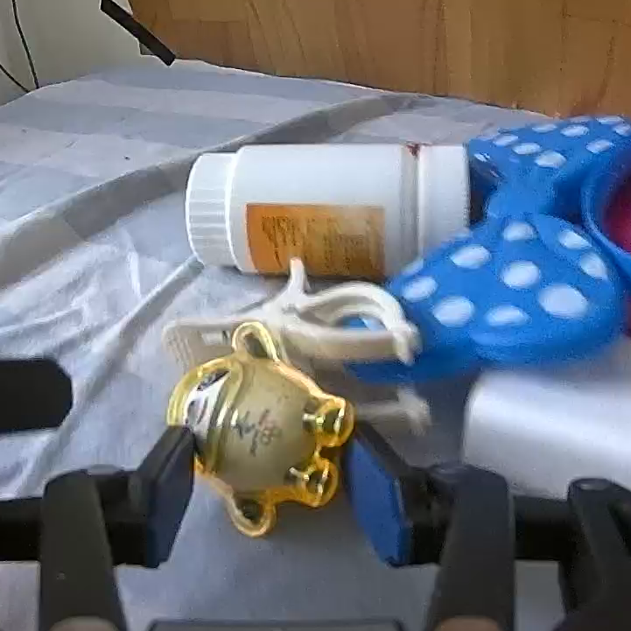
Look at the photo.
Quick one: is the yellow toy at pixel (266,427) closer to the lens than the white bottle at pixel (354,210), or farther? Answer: closer
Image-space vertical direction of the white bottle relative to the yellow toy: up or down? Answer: up
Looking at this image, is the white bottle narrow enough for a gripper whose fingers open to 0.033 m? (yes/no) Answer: no
